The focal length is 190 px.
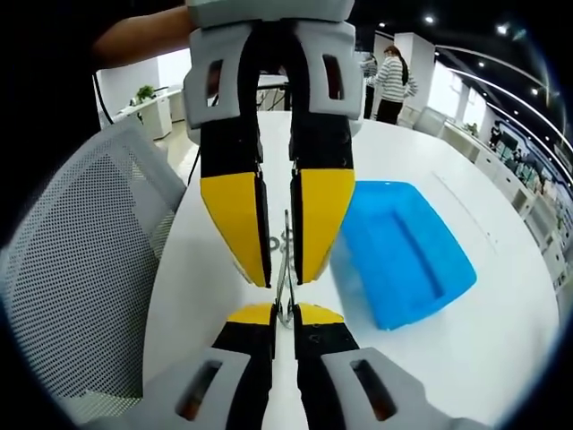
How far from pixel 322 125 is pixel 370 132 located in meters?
0.629

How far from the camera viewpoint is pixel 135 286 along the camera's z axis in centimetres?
16.3

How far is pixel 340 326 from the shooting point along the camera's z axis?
0.251 feet

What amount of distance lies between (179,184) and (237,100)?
0.265m

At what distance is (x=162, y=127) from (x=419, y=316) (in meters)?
3.631

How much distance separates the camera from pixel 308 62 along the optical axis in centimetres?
5.9

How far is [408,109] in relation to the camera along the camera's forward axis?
259.3 centimetres

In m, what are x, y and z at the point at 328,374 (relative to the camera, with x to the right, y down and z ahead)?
(0.013, 0.051, 0.046)

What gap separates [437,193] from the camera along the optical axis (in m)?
0.321

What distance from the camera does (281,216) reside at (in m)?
0.241

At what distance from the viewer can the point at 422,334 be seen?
0.427ft

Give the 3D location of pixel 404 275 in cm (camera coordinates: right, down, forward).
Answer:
(13.3, 6.4, 18.0)

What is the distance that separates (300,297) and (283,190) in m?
0.166

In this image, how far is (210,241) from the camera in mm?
206

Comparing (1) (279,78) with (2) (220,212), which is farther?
(1) (279,78)

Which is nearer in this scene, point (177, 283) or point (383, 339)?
point (383, 339)

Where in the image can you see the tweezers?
(285, 269)

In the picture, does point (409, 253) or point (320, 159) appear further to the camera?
point (409, 253)
